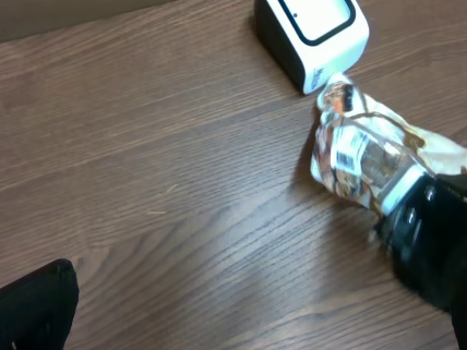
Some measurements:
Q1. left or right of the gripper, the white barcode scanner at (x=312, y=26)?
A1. right

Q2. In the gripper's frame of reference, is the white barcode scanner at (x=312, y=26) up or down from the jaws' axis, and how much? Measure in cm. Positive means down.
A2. -3.2

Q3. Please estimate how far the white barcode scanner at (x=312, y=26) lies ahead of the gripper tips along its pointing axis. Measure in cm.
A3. 30.2

